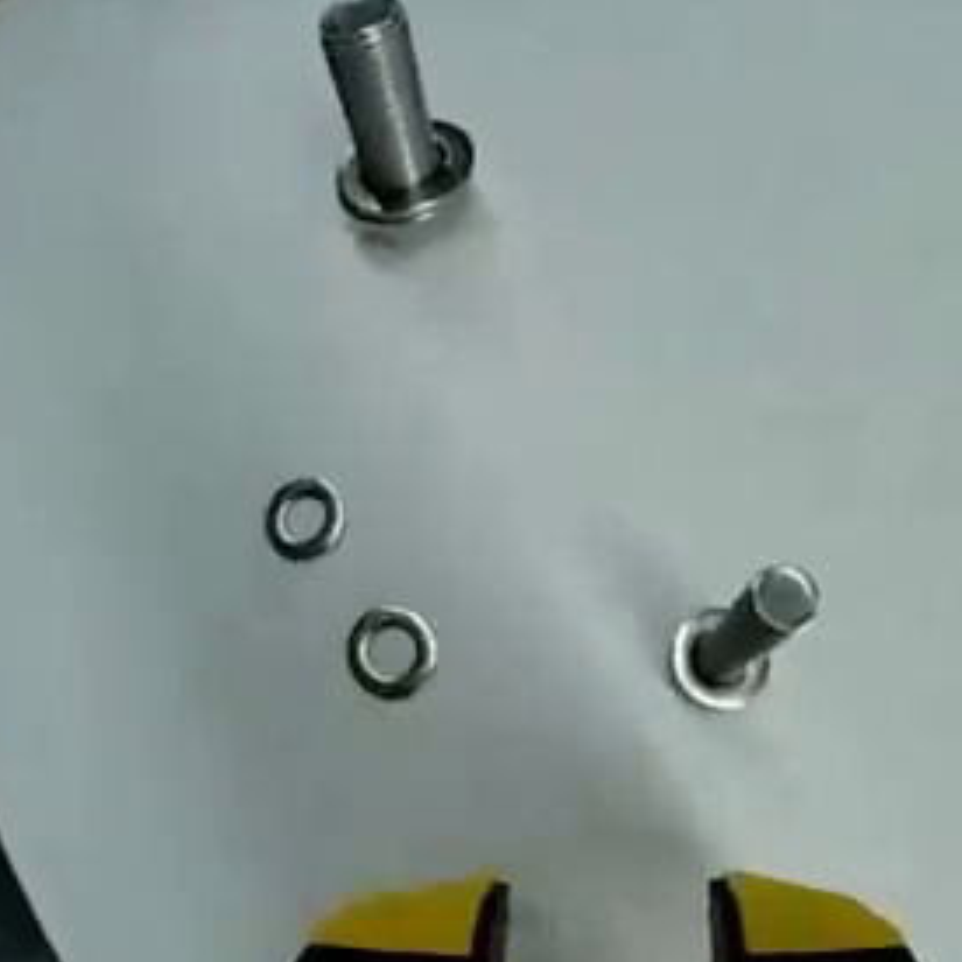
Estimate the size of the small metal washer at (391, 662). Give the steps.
Real span ≈ 1.9 cm
Edges: (391, 606), (391, 697)
Apparent span = 697 − 606 = 91 px
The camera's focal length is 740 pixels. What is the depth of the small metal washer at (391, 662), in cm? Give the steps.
Distance = focal length × real span ÷ apparent span = 740 × 1.9 ÷ 91 = 15.5 cm
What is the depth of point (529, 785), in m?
0.14
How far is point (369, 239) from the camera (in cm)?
18.0
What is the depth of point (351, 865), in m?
0.14
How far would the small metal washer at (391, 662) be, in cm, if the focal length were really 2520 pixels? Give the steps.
Distance = focal length × real span ÷ apparent span = 2520 × 1.9 ÷ 91 = 52.6 cm
